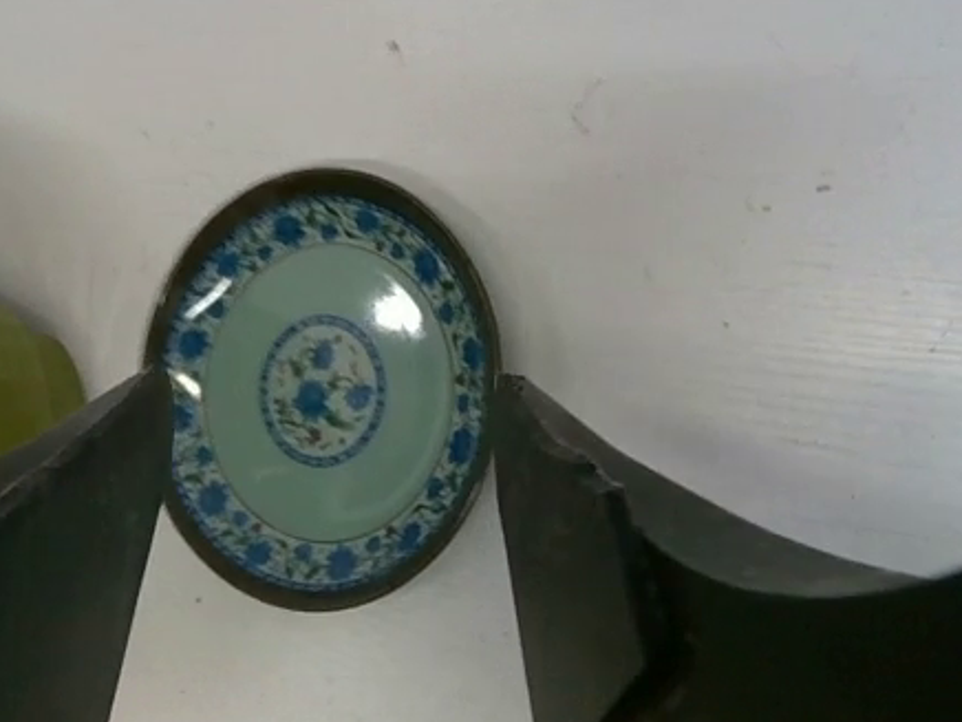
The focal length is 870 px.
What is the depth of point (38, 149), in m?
0.414
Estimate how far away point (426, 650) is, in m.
0.280
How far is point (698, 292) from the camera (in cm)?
24.9
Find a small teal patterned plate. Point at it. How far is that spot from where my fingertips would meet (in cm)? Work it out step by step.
Where the fingertips would meet: at (330, 396), depth ≈ 14.9 cm
Small teal patterned plate: at (325, 336), depth ≈ 31.0 cm
Ahead = object depth − fingertip depth = 31.0 − 14.9 = 16.1 cm
Right of the fingertips ≈ -0.8 cm
Down from the fingertips ≈ -0.4 cm
Straight-line distance = √(ahead² + right² + down²) = √(16.1² + (-0.8)² + (-0.4)²) = 16.1 cm
